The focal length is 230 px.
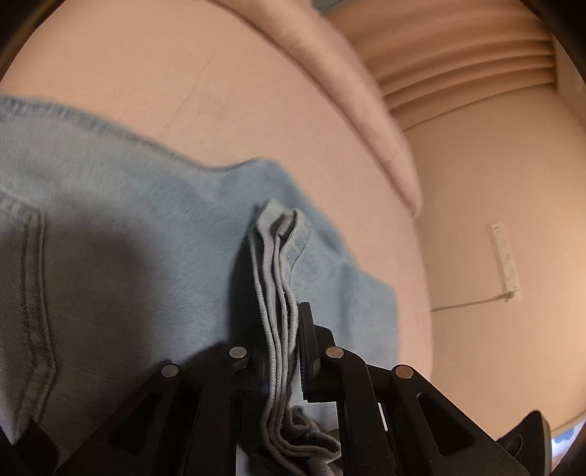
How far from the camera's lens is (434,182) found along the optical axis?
99.6 centimetres

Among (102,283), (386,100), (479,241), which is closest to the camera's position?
(102,283)

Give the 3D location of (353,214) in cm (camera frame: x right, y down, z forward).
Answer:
(8.2, -4.4, 28.6)

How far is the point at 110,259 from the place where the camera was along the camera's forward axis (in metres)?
0.07

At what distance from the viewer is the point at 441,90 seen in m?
0.88

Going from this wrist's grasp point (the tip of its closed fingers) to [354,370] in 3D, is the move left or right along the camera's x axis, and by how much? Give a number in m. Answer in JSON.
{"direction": "right", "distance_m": 0.021}

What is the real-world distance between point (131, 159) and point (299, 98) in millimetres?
246

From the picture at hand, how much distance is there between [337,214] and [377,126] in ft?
1.03

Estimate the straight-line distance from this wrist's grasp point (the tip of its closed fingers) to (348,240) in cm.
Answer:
14.6

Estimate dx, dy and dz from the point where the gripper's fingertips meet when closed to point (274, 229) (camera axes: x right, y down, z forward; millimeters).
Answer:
(-10, -46, 0)

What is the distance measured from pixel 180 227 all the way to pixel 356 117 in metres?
0.43

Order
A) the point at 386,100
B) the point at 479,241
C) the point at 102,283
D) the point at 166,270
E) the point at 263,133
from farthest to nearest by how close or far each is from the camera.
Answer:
1. the point at 386,100
2. the point at 479,241
3. the point at 263,133
4. the point at 166,270
5. the point at 102,283

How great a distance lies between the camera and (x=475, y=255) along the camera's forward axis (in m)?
0.80

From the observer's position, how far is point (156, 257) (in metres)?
0.09

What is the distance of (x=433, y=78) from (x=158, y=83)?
4.826 ft

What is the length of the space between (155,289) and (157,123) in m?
0.09

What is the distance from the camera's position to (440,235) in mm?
930

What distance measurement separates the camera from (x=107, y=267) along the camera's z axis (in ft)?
0.24

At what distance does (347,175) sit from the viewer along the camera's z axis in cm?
30.5

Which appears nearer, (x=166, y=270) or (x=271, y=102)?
(x=166, y=270)

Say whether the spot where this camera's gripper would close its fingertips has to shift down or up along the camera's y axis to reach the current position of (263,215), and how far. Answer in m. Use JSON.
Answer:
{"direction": "up", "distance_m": 0.054}

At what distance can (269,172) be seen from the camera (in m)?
0.16

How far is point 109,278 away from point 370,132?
0.51 meters

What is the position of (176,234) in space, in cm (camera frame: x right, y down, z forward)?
(-5.4, -0.6, 9.7)

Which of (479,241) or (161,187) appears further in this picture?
(479,241)

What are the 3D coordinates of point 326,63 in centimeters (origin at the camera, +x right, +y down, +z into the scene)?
(5.9, -31.2, 28.4)

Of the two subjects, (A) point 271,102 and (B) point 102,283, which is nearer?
(B) point 102,283
